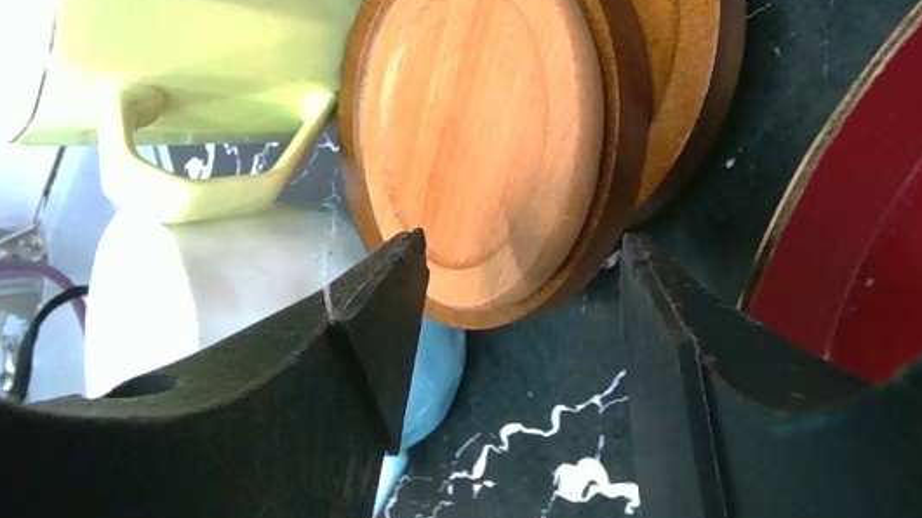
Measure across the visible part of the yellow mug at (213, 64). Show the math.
Actual span ≈ 7.7 cm
Opposite edges: (56, 16), (333, 102)
Apparent span = √((333 − 56)² + (102 − 16)²) = 290 px
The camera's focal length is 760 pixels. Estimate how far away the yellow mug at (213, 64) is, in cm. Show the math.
Distance from the camera = focal length × actual span ÷ apparent span = 760 × 7.7 ÷ 290 = 20.2 cm
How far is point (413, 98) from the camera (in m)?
0.20
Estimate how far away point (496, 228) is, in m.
0.17
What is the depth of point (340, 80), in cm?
23.5
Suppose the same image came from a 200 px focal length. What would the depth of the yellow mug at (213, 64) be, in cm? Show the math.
Distance from the camera = focal length × actual span ÷ apparent span = 200 × 7.7 ÷ 290 = 5.3 cm
